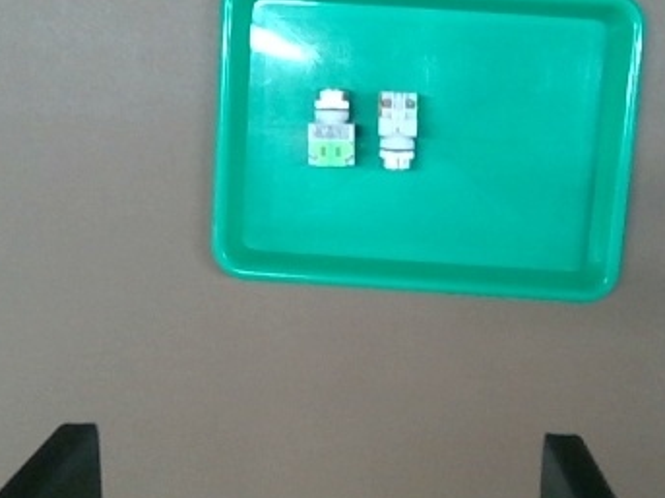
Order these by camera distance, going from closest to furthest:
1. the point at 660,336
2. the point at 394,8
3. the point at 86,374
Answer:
the point at 394,8, the point at 660,336, the point at 86,374

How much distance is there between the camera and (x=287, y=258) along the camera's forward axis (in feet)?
2.129

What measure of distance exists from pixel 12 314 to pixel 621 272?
534 mm

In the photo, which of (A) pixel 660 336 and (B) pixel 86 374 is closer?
(A) pixel 660 336

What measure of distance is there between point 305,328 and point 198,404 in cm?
11.9

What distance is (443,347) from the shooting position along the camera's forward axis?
2.171 feet

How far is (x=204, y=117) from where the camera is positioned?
0.636 metres

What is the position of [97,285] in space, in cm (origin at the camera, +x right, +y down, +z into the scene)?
(-20.5, 3.1, 67.2)

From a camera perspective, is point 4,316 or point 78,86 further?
point 4,316

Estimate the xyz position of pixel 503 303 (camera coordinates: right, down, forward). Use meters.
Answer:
(0.148, 0.046, 0.650)

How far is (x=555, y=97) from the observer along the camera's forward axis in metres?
0.611

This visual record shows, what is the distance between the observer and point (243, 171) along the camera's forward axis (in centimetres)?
64.1

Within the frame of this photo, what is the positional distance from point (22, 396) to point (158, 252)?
0.605 ft

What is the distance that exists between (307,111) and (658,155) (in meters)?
0.298

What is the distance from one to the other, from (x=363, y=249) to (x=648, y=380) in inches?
10.87

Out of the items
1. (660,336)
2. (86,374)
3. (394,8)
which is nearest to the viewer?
(394,8)

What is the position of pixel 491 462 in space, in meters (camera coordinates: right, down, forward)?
(0.143, 0.190, 0.680)

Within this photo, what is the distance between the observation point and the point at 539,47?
60.4 centimetres

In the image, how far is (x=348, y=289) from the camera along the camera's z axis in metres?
0.657

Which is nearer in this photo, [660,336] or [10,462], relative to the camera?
[660,336]

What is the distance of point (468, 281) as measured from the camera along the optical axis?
630 millimetres

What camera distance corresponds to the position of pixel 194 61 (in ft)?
2.056

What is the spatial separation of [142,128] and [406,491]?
396 mm
